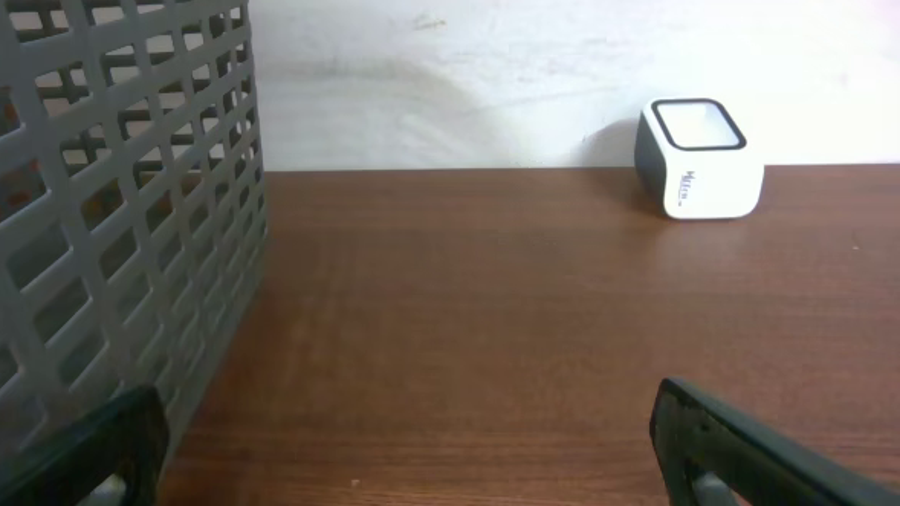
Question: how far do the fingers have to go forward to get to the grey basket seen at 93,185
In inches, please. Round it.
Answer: 4 in forward.

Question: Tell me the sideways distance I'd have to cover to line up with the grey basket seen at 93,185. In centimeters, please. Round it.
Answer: That's 12 cm to the left.

